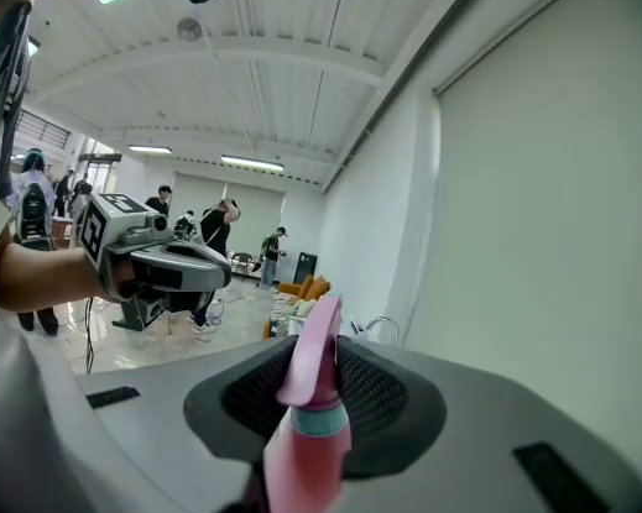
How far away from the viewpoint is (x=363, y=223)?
1681mm

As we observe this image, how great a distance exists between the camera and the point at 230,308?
106.35 inches

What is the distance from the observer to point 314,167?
3557 millimetres

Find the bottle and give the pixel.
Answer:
(307,434)

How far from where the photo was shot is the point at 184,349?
1.511 meters

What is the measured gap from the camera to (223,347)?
1.746 metres

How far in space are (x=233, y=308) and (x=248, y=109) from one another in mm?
2899

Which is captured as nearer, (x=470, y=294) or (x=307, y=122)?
(x=470, y=294)

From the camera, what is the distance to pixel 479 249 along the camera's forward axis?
0.659 meters

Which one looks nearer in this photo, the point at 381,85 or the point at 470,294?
the point at 470,294

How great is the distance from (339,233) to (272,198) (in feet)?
7.716

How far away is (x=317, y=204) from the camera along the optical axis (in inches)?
164.44

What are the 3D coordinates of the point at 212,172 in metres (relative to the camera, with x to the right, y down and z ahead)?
(-2.643, -2.007, 3.874)

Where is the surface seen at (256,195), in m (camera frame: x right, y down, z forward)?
(-1.522, -1.419, 4.125)

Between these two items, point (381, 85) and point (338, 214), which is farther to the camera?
point (338, 214)

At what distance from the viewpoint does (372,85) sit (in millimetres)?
1319

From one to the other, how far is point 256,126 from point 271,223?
218.7 centimetres

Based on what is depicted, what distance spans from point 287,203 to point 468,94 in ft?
12.606
